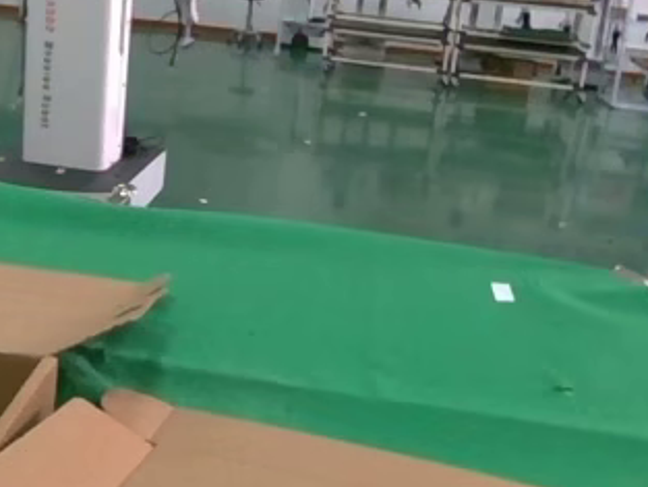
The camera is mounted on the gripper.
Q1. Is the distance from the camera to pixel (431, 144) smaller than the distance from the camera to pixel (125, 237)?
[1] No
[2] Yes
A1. 1

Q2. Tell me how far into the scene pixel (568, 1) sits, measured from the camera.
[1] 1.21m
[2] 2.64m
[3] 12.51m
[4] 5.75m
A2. 4

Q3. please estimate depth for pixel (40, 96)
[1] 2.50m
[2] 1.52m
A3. 1

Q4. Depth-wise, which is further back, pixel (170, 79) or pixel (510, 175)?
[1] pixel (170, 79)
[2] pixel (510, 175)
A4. 1

